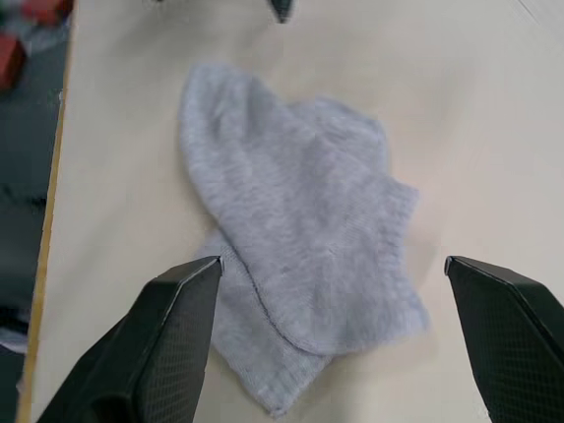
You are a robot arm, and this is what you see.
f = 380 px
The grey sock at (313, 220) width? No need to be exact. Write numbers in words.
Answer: eight centimetres
